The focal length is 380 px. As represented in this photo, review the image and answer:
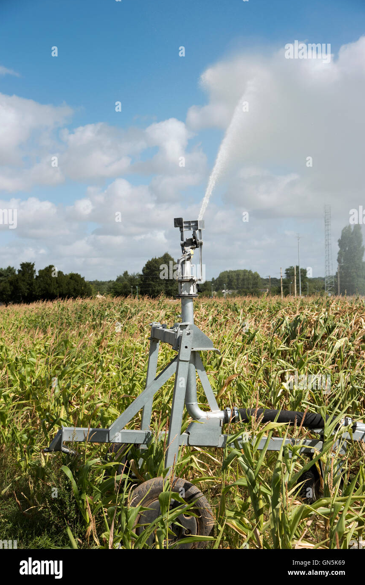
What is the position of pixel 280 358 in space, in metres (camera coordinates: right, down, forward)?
(1.40, 0.94, 5.43)

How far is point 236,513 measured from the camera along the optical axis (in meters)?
2.36

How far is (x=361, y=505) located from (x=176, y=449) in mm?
1489

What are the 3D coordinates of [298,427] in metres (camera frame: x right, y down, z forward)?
(0.95, 1.11, 3.13)

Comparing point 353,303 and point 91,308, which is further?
point 91,308

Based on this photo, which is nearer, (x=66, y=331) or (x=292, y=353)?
(x=292, y=353)

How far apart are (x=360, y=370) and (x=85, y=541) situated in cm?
333

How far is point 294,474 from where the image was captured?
2553 millimetres

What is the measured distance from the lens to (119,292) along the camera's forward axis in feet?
130

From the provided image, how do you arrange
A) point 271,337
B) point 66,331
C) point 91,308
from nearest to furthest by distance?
point 271,337 < point 66,331 < point 91,308

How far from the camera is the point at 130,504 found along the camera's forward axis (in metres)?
2.31

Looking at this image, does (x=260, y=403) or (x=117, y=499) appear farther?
(x=260, y=403)

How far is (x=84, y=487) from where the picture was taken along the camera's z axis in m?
2.61

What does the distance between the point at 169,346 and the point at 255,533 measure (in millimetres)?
3520

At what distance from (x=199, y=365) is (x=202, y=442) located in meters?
0.49

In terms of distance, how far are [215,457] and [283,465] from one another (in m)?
1.18

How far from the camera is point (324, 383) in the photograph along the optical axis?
386 centimetres

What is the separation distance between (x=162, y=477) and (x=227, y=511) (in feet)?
1.48

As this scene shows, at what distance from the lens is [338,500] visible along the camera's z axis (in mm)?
2196

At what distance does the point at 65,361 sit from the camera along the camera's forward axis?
17.3ft

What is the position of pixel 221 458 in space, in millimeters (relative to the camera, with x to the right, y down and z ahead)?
(347, 1490, 3411)

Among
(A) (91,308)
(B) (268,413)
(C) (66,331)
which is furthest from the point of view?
(A) (91,308)

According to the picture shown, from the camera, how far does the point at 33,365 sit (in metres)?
4.85
